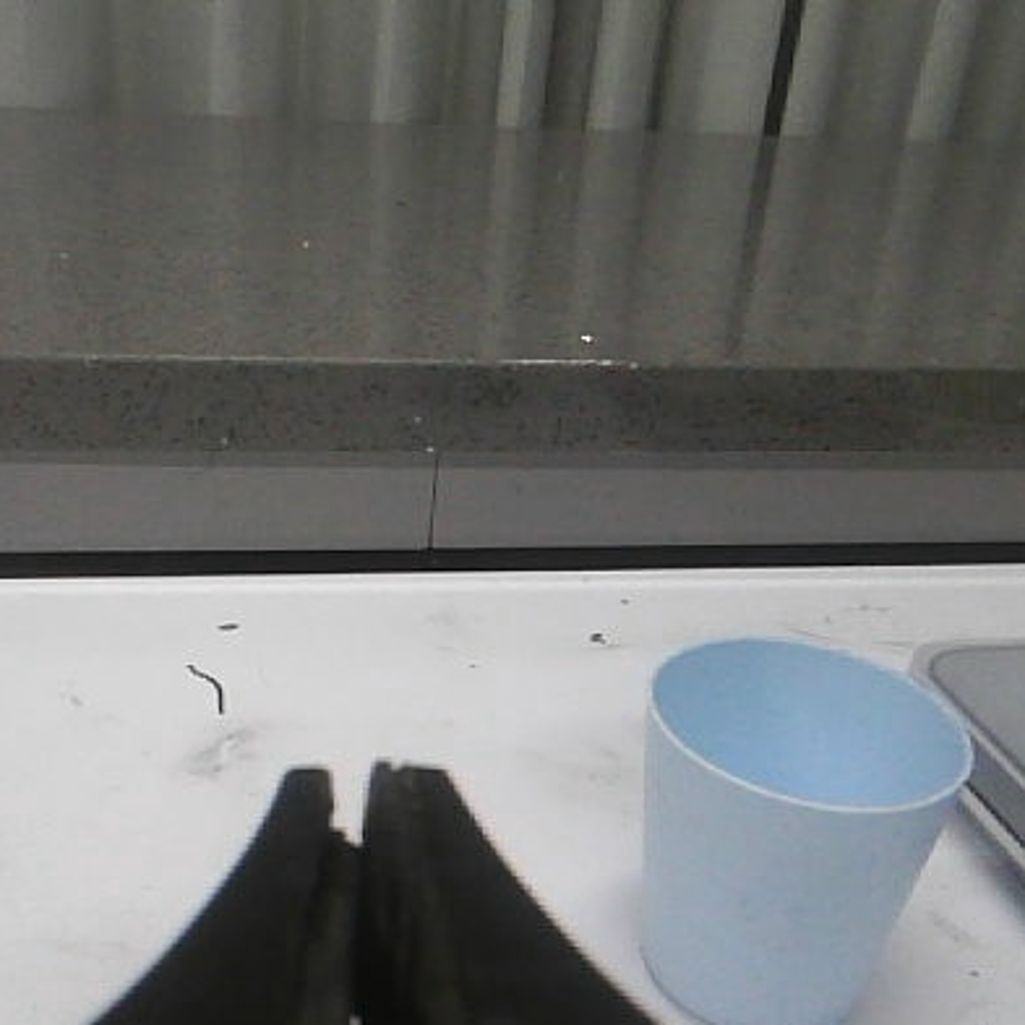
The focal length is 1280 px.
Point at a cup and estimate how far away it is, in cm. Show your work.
Pixel: (807, 768)
Endpoints: (677, 1000), (846, 653)
Span in pixels = √((846 - 677)² + (1000 - 653)²) = 386 px
Real span ≈ 10.2 cm
Depth = focal length · real span / span in pixels = 1280 · 10.2 / 386 = 33.8 cm
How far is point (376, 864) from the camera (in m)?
0.10
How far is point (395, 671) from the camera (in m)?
0.48
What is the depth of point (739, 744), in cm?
35.5
